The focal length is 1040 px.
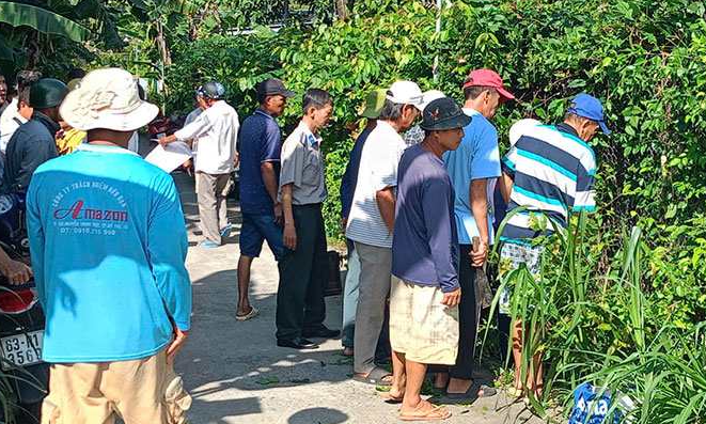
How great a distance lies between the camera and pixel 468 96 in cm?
669

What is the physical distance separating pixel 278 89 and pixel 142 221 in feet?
14.9

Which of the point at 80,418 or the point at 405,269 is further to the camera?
the point at 405,269

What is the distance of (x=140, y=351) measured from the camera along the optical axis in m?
4.20

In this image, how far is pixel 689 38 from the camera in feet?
19.8

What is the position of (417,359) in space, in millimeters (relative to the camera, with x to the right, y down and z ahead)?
(380, 866, 6097)

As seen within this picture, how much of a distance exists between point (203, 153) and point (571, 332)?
655 cm

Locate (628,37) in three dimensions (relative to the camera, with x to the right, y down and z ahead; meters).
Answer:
(1.73, -1.10, 6.34)

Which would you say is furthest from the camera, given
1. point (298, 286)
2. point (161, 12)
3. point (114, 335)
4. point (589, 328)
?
point (161, 12)

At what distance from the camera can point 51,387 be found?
426 cm

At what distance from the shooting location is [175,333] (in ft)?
14.3

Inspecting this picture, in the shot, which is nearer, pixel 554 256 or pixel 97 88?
pixel 97 88

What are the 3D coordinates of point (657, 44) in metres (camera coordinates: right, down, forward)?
(1.88, -1.04, 6.23)

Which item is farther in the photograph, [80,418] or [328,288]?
[328,288]

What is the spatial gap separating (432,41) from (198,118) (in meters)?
4.15

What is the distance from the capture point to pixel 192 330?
328 inches

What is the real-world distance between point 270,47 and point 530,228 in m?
9.50

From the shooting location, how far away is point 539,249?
631cm

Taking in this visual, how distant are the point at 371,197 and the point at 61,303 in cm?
282

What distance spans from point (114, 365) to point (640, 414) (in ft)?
7.53

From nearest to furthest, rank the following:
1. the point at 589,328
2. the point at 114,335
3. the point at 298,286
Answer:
the point at 114,335, the point at 589,328, the point at 298,286

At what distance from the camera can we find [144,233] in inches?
166

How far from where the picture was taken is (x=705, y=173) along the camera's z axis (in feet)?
18.0
